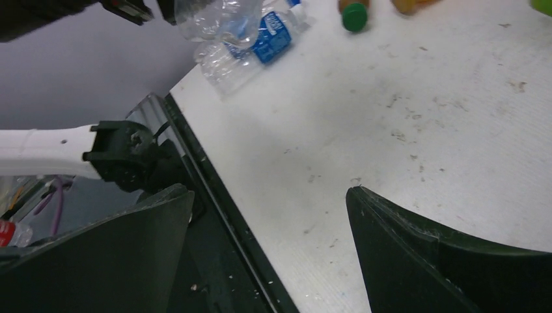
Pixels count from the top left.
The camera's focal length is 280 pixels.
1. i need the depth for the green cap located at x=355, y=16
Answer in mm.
434mm
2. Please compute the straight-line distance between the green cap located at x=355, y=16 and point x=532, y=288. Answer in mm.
461mm
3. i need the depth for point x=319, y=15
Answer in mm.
524mm
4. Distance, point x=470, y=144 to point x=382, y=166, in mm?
95mm
